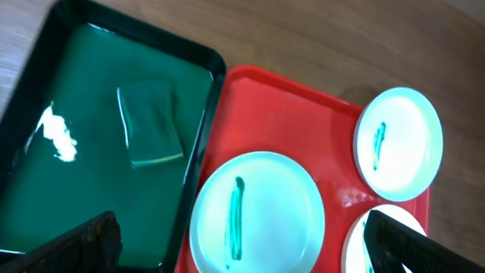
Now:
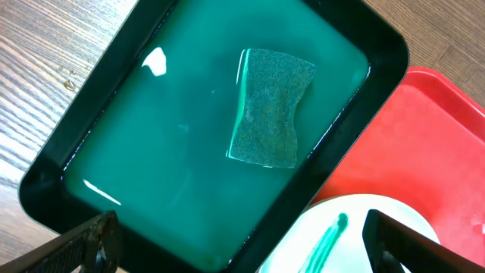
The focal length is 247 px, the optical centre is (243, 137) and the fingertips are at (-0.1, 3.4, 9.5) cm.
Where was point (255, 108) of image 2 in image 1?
[139, 122]
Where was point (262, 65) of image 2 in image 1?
[132, 93]
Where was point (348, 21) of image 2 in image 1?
[181, 50]
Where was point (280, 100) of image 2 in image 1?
[154, 111]
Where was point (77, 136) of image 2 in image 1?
out of view
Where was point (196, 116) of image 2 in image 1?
[97, 145]
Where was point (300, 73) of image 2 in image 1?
[160, 89]
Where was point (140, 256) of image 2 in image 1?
out of view
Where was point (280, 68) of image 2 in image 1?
[145, 90]
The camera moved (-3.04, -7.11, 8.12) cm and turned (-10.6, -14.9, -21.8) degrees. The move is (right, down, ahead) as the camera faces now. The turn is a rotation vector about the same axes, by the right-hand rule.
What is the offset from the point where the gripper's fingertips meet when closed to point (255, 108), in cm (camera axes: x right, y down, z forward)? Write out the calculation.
Same point in image 1: (139, 122)
Lens distortion: small
Without the rotation = (139, 122) rotated by (10.6, 14.9, 21.8) degrees = (226, 53)
Shift in y = 53 - 108 = -55 px
Pixels from centre = 53 - 137 = -84 px
Depth = (focal length · move down - pixels from centre · move ahead) / shift = (247 · (-7.11) - (-84) · 8.12) / (-55) = (-1756.17 - (-682.08)) / (-55) = -1074.09 / (-55) = 19.5 cm
Right of the camera = (x - centre x) · depth / focal length = (255 - 243) · 19.5 / 247 = 0.9 cm
Down from the camera = (y - centre y) · depth / focal length = (108 - 137) · 19.5 / 247 = -2.3 cm
From the fingertips = (right, down, depth) - fingertips = (0.9, -2.3, 19.5) - (-0.1, 3.4, 9.5) = (1.0, -5.7, 10.0) cm
Between the fingers? no
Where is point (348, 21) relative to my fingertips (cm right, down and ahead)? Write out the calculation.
Same point in image 1: (181, 50)
Lens distortion: small
Without the rotation = (181, 50) rotated by (10.6, 14.9, 21.8) degrees = (291, -9)
Shift in x = 291 - 348 = -57 px
Pixels from centre = 291 - 243 = 48 px
Depth = (focal length · move right - pixels from centre · move ahead) / shift = (247 · (-3.04) - 48 · 8.12) / (-57) = (-750.88 - 389.76) / (-57) = -1140.64 / (-57) = 20.0 cm
Right of the camera = (x - centre x) · depth / focal length = (348 - 243) · 20.0 / 247 = 8.5 cm
Down from the camera = (y - centre y) · depth / focal length = (21 - 137) · 20.0 / 247 = -9.4 cm
From the fingertips = (right, down, depth) - fingertips = (8.5, -9.4, 20.0) - (-0.1, 3.4, 9.5) = (8.6, -12.8, 10.5) cm
Between the fingers? no
